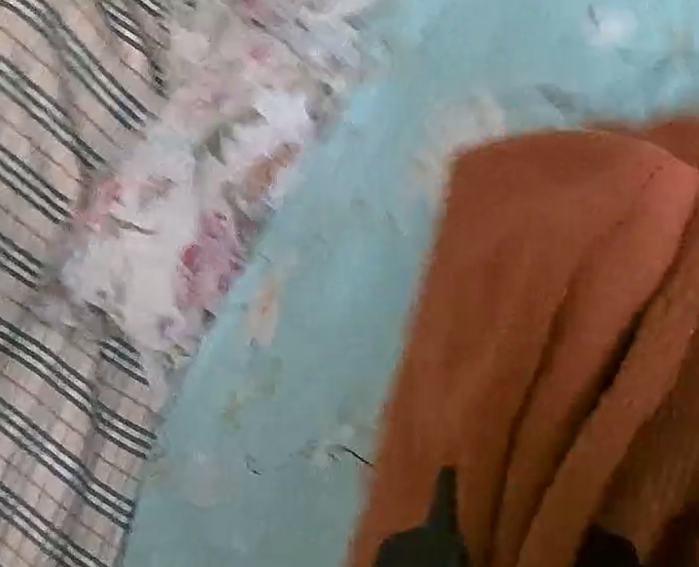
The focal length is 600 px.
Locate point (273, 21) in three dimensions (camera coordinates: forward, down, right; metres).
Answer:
(0.614, -0.284, -0.096)

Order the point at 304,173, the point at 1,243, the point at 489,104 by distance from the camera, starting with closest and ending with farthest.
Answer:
the point at 489,104 < the point at 304,173 < the point at 1,243

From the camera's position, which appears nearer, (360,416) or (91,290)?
(360,416)

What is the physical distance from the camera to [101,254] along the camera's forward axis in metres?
0.622

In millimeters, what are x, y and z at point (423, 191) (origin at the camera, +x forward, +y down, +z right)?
(311, -48, 37)

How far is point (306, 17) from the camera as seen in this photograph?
58.5 cm

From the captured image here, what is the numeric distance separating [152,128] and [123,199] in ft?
0.282

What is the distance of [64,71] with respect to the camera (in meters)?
0.619

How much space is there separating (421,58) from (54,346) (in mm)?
517

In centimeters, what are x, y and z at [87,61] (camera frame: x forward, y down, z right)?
(63.3, -26.0, -32.5)

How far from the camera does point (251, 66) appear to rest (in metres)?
0.591

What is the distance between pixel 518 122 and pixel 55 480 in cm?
59.5

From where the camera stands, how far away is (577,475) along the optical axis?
8.4cm

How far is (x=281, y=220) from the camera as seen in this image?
53.5cm

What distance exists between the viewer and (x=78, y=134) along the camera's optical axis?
0.647 m

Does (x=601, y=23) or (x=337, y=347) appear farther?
(x=337, y=347)

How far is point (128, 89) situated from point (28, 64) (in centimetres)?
13.4

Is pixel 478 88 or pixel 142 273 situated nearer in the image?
pixel 478 88

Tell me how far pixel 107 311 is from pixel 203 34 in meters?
0.339

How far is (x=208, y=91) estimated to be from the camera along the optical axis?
605 mm

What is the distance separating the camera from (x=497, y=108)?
0.905 feet

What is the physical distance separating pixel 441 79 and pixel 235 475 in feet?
0.957

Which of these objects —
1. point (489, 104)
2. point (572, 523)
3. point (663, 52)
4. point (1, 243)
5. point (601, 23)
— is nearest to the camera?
point (572, 523)
